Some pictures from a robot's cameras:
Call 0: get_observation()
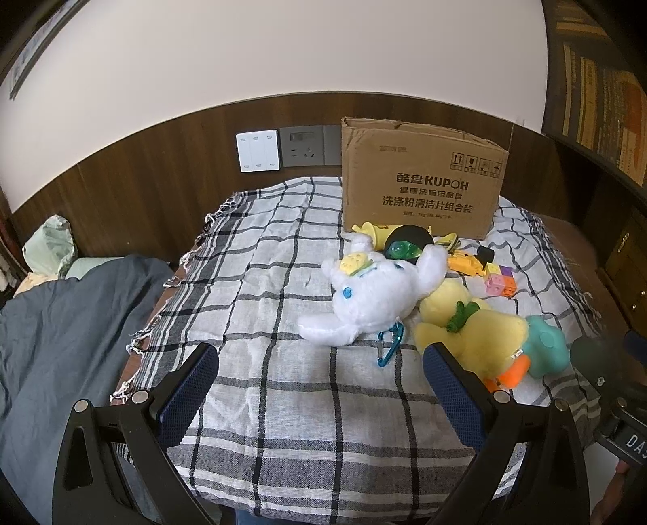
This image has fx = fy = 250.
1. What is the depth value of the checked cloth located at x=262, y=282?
288mm
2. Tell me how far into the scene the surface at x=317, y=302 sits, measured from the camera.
267mm
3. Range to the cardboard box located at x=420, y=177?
287mm
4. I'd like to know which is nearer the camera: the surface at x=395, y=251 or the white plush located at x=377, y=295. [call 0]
The white plush located at x=377, y=295
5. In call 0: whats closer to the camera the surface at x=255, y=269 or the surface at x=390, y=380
The surface at x=390, y=380
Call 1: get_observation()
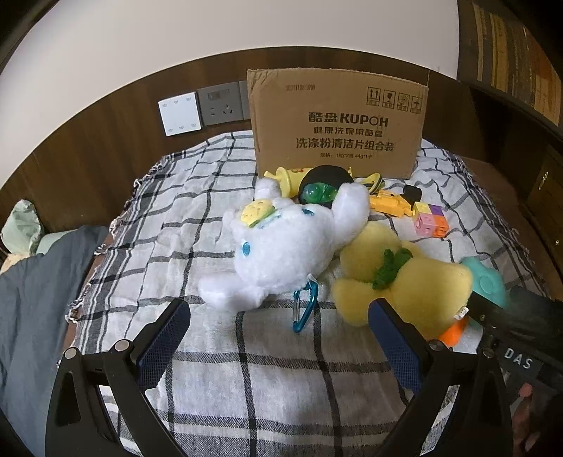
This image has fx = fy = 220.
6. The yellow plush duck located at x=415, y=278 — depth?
119mm
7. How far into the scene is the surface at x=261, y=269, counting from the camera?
141mm
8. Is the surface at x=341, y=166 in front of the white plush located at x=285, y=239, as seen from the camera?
No
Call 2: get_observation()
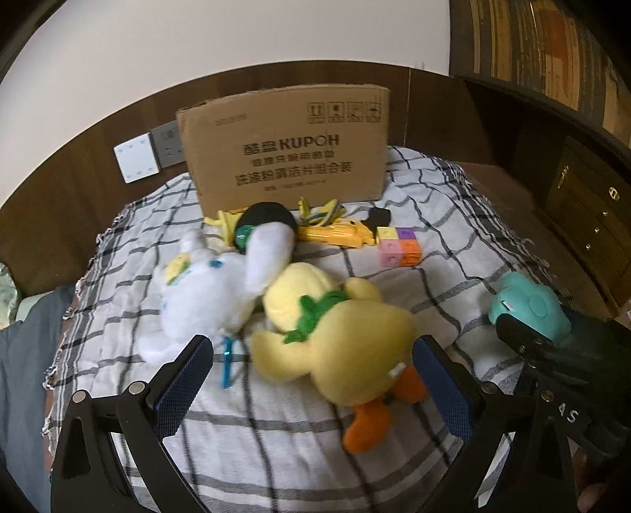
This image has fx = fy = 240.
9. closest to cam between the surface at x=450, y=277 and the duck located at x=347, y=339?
The duck located at x=347, y=339
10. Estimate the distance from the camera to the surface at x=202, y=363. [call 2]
92mm
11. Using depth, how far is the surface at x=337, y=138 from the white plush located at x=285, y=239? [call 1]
179mm
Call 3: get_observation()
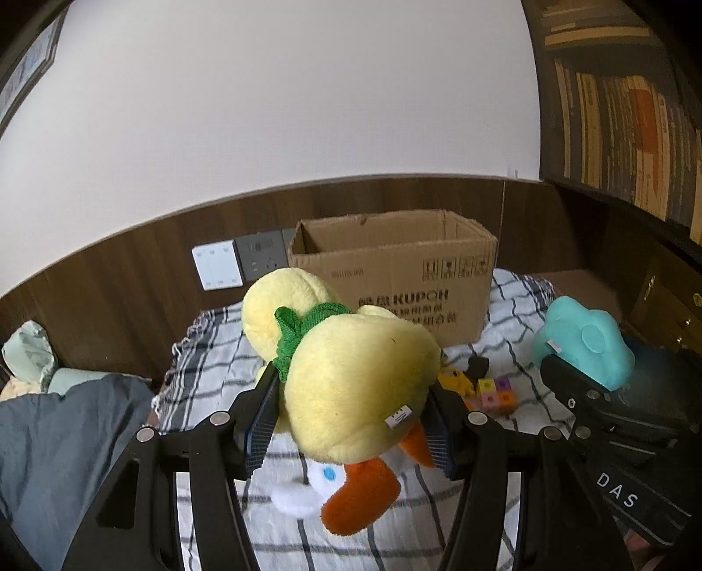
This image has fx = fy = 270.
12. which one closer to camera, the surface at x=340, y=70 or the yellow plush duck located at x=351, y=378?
The yellow plush duck located at x=351, y=378
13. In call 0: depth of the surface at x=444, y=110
366mm
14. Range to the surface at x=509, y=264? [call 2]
200mm
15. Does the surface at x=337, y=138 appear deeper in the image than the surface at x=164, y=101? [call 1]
No
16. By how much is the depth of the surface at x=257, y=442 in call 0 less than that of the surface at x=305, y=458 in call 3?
77mm
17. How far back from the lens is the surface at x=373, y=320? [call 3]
105mm
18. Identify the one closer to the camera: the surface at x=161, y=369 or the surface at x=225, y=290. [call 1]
The surface at x=161, y=369
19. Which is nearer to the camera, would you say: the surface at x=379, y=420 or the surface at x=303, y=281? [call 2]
The surface at x=379, y=420
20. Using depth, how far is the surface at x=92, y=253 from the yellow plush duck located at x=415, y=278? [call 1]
688mm
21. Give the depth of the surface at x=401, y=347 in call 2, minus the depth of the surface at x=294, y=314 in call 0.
-144mm
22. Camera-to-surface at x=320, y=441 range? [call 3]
84mm
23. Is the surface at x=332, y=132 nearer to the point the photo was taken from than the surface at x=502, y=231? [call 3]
Yes
